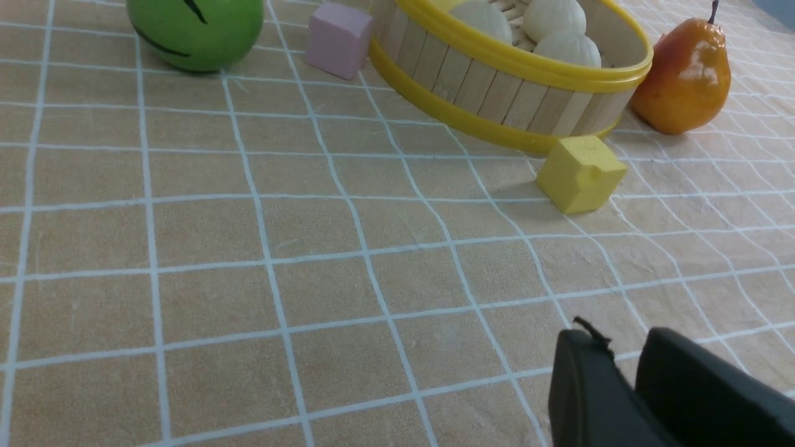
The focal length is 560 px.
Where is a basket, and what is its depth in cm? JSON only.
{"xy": [517, 98], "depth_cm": 36.1}
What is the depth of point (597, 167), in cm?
33.3
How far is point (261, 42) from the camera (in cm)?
38.7
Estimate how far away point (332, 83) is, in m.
0.379
